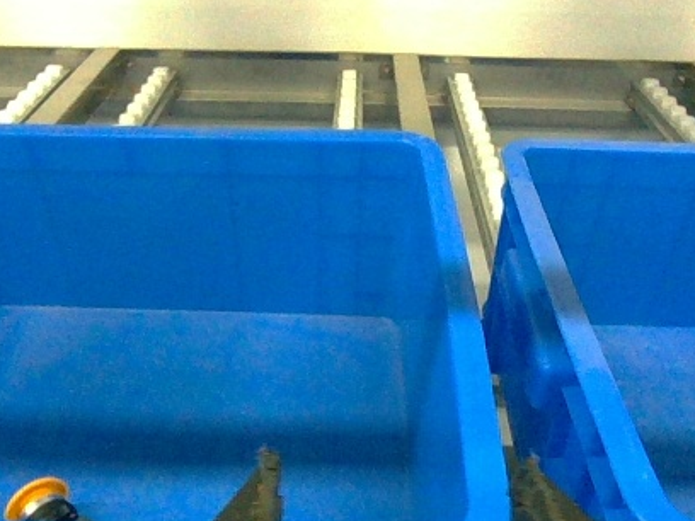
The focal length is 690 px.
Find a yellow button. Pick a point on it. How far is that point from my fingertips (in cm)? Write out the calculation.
Where the fingertips would meet: at (394, 492), depth ~ 10.1 cm
Yellow button: at (41, 499), depth ~ 40.6 cm
Forward = object depth - fingertip depth = 40.6 - 10.1 = 30.5 cm
Right of the fingertips ~ -18.2 cm
Down from the fingertips ~ 7.3 cm
Straight-line distance = sqrt(forward**2 + right**2 + down**2) = sqrt(30.5**2 + (-18.2)**2 + 7.3**2) = 36.3 cm
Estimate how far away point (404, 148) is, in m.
0.46
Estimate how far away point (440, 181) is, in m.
0.42
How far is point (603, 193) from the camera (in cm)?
48.3
